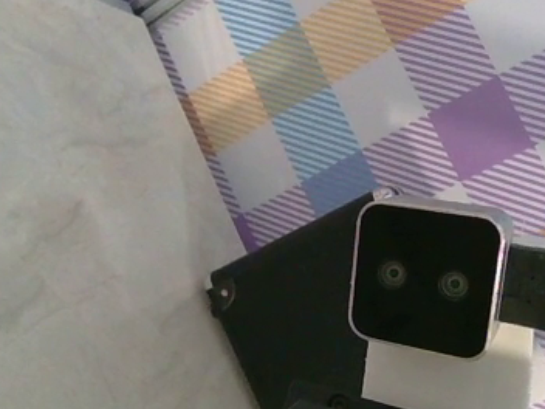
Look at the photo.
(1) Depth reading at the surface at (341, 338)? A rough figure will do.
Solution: ~531 mm
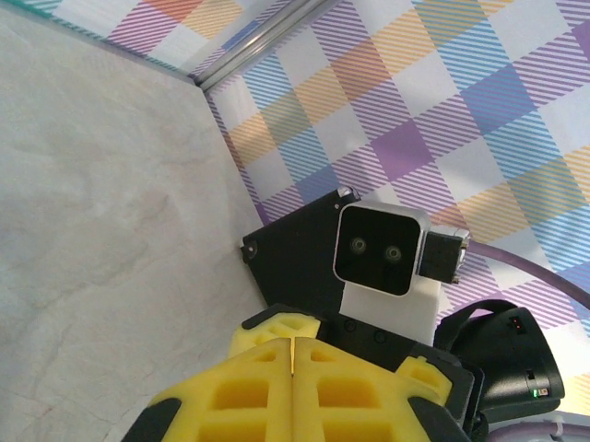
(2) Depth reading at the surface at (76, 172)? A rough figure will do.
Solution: ~399 mm
